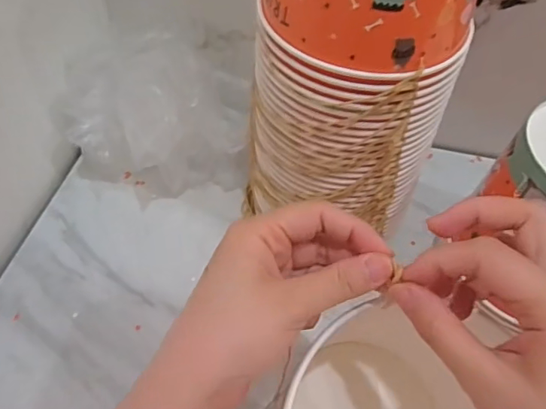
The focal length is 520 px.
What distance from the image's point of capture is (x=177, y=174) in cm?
54.7

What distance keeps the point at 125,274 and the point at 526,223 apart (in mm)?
375

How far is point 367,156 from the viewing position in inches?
16.01

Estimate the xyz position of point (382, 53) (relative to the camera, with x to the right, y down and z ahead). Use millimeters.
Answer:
(72, -99, 340)

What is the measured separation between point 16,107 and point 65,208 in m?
0.120

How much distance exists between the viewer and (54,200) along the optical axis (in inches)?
22.28

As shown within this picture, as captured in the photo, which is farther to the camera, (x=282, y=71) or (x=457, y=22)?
(x=282, y=71)

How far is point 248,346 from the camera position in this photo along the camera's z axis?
0.243 m

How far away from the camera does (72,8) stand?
1.748 feet

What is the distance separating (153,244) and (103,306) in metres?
0.081

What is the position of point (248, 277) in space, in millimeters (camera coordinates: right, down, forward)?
(-12, 36, 256)

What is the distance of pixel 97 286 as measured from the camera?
49.9cm

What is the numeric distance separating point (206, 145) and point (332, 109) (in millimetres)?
194

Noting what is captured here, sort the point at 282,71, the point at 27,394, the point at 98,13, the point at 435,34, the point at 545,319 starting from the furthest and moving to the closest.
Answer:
the point at 98,13, the point at 27,394, the point at 282,71, the point at 435,34, the point at 545,319

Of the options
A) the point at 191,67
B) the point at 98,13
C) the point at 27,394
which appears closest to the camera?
the point at 27,394

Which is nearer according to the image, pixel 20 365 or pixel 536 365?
pixel 536 365

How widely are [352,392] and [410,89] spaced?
0.232 m

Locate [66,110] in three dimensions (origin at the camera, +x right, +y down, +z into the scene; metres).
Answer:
(-0.220, -0.100, 0.555)

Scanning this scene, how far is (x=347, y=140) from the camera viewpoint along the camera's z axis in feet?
1.298

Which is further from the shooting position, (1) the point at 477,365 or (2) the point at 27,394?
(2) the point at 27,394

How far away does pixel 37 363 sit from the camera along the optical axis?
1.477ft

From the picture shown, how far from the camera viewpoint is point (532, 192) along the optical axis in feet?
1.236

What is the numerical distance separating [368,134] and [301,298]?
17.5 cm
